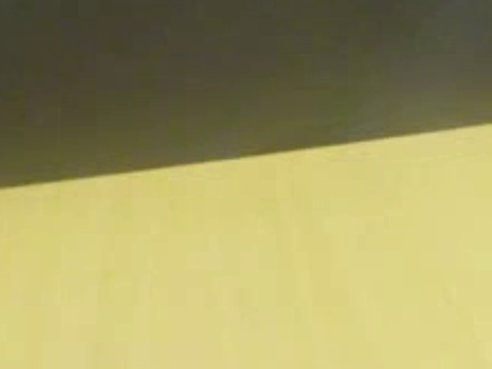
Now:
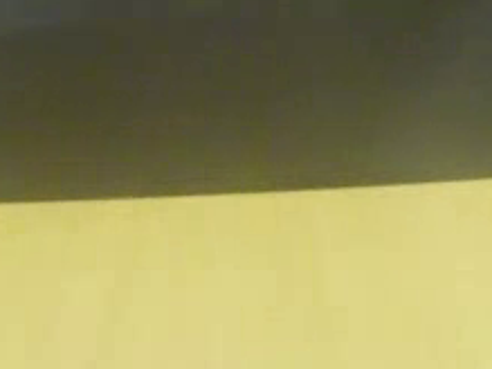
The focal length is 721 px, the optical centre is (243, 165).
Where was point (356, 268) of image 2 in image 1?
[357, 226]
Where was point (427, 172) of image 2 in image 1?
[415, 122]
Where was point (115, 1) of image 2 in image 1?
out of view
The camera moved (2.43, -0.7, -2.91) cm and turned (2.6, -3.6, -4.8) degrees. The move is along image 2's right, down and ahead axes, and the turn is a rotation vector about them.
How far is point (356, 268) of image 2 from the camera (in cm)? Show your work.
Same point in image 1: (357, 226)
Lens distortion: too large to triangulate
Estimated depth ~ 53.4 cm
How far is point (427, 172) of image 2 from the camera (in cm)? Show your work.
Same point in image 1: (415, 122)
Lens distortion: too large to triangulate
Estimated depth ~ 63.2 cm
